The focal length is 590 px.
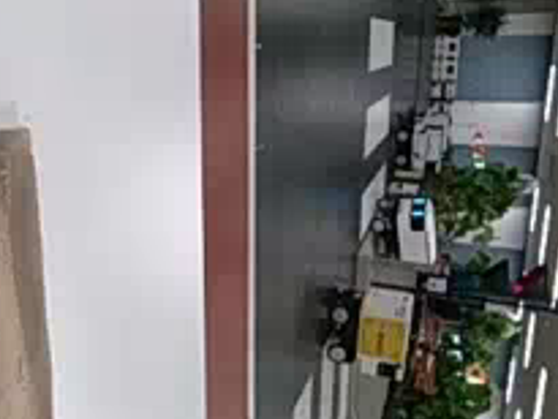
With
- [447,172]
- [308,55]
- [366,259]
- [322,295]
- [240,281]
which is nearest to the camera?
[240,281]

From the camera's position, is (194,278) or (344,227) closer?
(194,278)

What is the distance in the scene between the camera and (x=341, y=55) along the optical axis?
200.41 inches

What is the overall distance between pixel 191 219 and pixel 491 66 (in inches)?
624.32

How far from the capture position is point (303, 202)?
4272mm

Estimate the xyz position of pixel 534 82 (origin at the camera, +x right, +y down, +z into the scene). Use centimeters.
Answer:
(589.6, -297.3, 1484.2)

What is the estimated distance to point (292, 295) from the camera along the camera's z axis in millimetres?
4227

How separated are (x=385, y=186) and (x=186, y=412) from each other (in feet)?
27.709

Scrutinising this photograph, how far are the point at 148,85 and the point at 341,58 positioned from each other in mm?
4950

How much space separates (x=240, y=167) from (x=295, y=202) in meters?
1.124

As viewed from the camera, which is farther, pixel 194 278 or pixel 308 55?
pixel 308 55

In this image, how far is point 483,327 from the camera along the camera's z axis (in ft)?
44.130

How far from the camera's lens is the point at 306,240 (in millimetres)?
4499

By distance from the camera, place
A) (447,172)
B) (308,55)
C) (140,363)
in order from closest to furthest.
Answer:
(140,363)
(308,55)
(447,172)

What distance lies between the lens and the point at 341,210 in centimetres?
573.6

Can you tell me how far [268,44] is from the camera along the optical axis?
320.9 cm

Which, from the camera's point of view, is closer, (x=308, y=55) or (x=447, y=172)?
(x=308, y=55)

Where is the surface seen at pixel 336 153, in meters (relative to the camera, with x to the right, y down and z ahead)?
(0.470, -0.482, 5.223)

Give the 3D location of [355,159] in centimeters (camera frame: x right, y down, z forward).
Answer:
(73.7, -50.7, 612.0)

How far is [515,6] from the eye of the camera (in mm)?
14111

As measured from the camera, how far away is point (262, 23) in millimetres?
3115

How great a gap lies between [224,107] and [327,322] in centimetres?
328.7

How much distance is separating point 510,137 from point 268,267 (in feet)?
42.783
